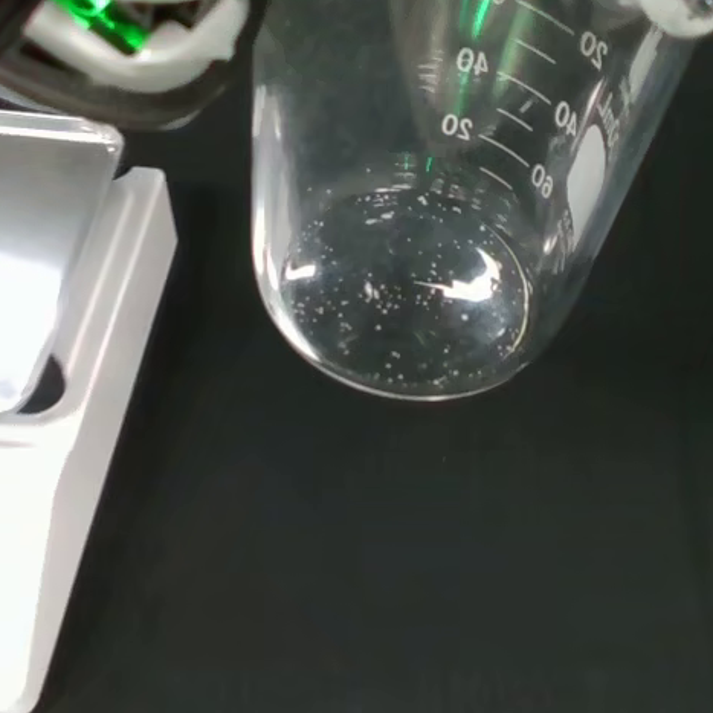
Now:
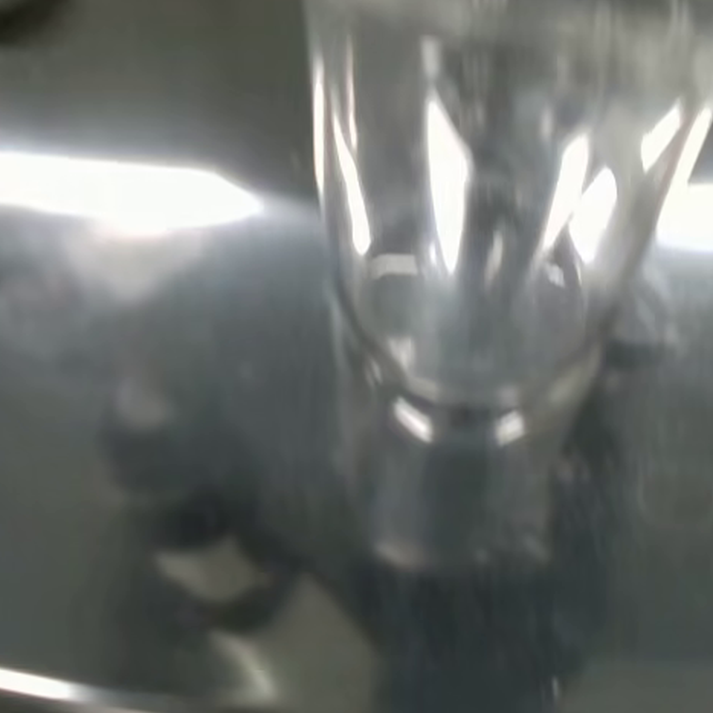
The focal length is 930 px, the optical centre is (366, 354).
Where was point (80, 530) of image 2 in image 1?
out of view
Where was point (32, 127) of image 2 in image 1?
out of view
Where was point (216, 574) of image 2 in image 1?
out of view
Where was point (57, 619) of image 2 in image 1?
out of view
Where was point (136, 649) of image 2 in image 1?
out of view
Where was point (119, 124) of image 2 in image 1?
out of view
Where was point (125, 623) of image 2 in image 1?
out of view
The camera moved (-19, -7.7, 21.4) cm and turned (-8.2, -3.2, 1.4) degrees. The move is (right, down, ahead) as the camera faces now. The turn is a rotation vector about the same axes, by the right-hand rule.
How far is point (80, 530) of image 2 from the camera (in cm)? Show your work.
Match in image 1: out of view, so can't triangulate
Depth by eye: about 14.4 cm
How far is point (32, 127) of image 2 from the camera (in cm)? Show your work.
Match in image 1: out of view, so can't triangulate
Depth by eye: about 17.8 cm
